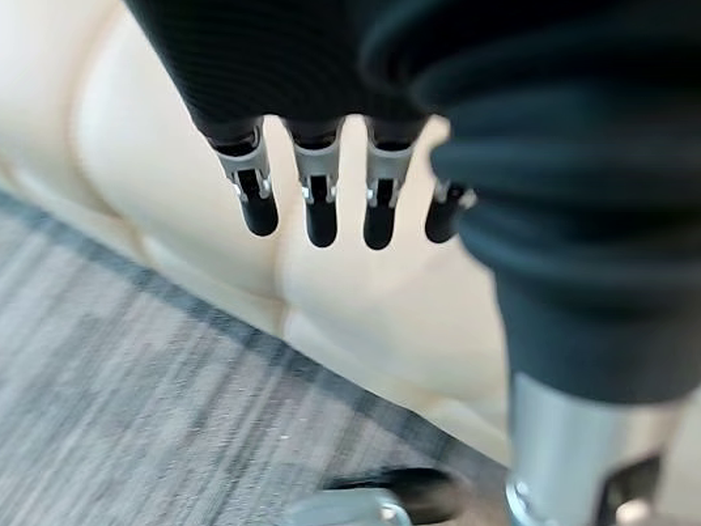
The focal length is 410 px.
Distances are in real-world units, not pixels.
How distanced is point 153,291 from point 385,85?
0.649 metres

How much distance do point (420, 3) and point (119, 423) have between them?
2.186 feet

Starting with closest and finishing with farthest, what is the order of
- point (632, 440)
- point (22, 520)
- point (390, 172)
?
point (632, 440), point (390, 172), point (22, 520)

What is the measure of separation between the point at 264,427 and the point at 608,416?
585mm

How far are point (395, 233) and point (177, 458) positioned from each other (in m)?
0.506

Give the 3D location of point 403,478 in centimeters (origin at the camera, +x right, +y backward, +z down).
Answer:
(7.6, -55.7, 31.0)

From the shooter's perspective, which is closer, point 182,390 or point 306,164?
point 306,164

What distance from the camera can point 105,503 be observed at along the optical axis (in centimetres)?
54.2

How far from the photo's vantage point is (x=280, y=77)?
3.20 inches

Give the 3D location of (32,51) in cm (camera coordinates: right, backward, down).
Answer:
(-19.5, -28.4, -12.9)

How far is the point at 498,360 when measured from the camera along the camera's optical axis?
24.3 cm

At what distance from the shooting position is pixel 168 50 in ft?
0.254

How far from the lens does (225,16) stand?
69mm

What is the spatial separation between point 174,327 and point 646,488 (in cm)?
63.7

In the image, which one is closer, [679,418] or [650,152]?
[650,152]

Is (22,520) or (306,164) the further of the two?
(22,520)

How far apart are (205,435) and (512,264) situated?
24.09 inches

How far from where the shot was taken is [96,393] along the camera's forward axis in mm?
588

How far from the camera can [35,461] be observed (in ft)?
1.820

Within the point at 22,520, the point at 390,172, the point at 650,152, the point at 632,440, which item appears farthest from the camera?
the point at 22,520

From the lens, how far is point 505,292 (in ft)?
0.218

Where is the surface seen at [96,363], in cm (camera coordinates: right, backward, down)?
(-35.8, -60.2, 14.4)

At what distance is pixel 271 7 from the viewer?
6.7 centimetres
